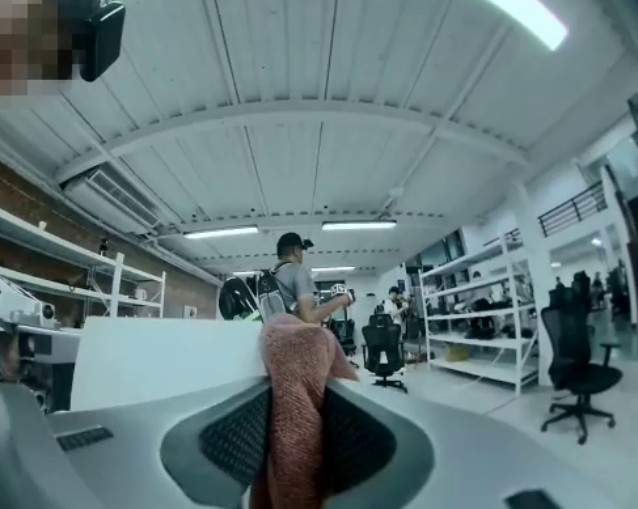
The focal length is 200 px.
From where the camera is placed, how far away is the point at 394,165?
2349 mm

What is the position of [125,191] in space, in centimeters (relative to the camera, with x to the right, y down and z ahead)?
(-246.4, -92.0, 188.1)

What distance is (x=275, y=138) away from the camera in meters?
1.872

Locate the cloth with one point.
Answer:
(295, 436)

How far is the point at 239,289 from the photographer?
1.066m

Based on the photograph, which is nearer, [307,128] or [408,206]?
[307,128]

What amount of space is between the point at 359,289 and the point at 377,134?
162.08 inches

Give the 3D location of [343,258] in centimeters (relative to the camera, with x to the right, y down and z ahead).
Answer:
(61.6, 9.1, 491.3)

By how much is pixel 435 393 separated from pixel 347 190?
3.007 m

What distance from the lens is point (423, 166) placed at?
7.697ft

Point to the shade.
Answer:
(167, 357)

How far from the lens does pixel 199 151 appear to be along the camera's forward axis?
1.844 meters

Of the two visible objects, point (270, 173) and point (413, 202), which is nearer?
point (270, 173)

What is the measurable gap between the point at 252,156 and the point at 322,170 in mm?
848

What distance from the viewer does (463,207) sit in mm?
3152

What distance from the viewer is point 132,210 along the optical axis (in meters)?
2.150

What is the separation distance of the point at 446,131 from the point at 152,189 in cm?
347.6

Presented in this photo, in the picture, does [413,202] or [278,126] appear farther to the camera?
[413,202]

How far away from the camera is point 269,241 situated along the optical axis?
4.175m
